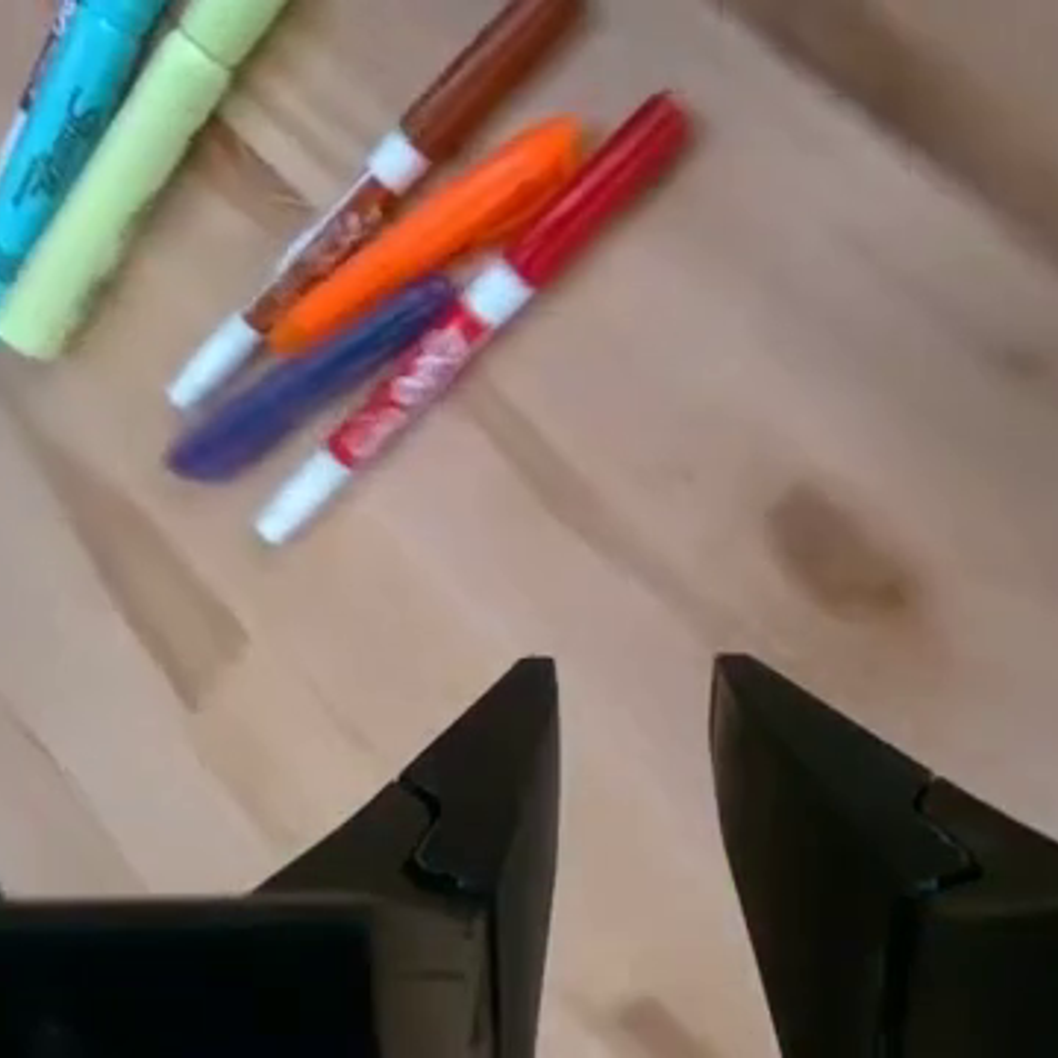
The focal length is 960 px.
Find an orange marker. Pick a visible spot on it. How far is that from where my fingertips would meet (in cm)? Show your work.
Where the fingertips would meet: at (632, 695), depth ≈ 10.9 cm
Orange marker: at (492, 201), depth ≈ 20.1 cm
Forward = object depth − fingertip depth = 20.1 − 10.9 = 9.2 cm
Right of the fingertips ≈ -2.1 cm
Down from the fingertips ≈ -8.8 cm
Straight-line distance = √(forward² + right² + down²) = √(9.2² + (-2.1)² + (-8.8)²) = 12.9 cm
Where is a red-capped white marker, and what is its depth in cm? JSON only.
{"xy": [624, 171], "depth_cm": 19.2}
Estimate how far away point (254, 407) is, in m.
0.23
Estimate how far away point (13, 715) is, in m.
0.28
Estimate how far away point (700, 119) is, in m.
0.19
